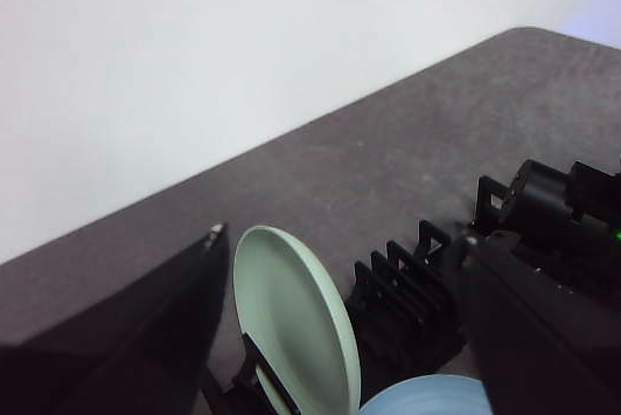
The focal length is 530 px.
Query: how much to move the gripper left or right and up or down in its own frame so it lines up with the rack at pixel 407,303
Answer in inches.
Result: Aligning the claw with the rack at pixel 407,303 in the gripper's own frame takes 2.7 inches to the right and 10.7 inches down.
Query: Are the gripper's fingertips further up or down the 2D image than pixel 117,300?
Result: The gripper's fingertips are further up in the 2D image.
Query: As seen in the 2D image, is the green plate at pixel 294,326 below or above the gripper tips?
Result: The green plate at pixel 294,326 appears below the gripper tips in the 2D image.
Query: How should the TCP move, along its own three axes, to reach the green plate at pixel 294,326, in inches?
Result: Move 1.7 inches to the left, 11.1 inches down and 11.9 inches forward.
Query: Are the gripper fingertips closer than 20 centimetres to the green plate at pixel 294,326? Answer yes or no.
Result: no
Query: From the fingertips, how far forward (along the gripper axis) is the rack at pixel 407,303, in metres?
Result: About 0.325 metres.
